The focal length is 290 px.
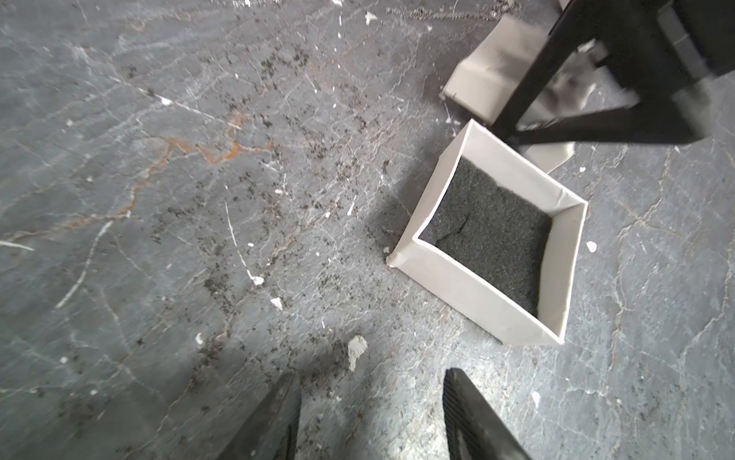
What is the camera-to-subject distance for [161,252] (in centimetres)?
11.9

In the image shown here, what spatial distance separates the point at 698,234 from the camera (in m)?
0.211

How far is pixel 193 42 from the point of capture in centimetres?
15.6

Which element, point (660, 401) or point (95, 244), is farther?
point (660, 401)

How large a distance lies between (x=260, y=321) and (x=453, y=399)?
0.077 metres

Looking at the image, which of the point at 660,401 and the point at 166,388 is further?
the point at 660,401

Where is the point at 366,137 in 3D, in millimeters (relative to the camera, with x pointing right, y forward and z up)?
(-1, 163, 49)

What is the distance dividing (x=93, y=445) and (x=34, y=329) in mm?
42

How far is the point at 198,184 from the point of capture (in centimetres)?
13.1

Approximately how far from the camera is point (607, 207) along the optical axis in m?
0.195

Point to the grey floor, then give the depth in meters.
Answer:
(139,204), 0.123 meters

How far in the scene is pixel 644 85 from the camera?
98 millimetres

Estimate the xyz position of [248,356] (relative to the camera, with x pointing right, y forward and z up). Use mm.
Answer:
(-46, 114, -46)

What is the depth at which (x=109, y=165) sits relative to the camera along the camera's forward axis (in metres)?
0.125

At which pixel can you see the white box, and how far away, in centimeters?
(460, 288), 12.2 centimeters

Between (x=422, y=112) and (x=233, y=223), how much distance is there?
125 millimetres

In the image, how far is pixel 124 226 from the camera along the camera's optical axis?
0.389 ft

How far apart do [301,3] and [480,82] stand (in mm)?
124

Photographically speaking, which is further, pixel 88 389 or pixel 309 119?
pixel 309 119
